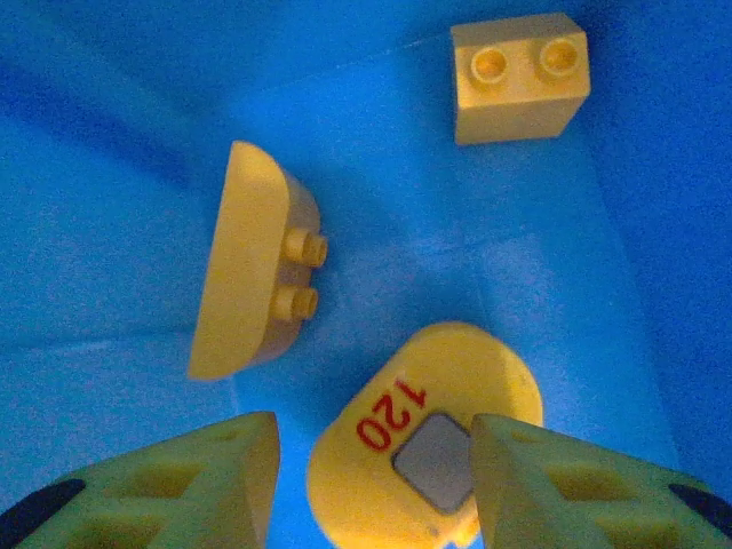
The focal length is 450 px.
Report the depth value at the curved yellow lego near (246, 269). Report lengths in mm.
Estimated at 115 millimeters.
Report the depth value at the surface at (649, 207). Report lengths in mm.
Estimated at 110 millimeters.
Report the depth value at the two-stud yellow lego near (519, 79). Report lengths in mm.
Estimated at 111 millimeters.
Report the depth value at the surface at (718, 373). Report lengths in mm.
Estimated at 98 millimeters.
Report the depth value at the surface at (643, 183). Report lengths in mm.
Estimated at 110 millimeters.
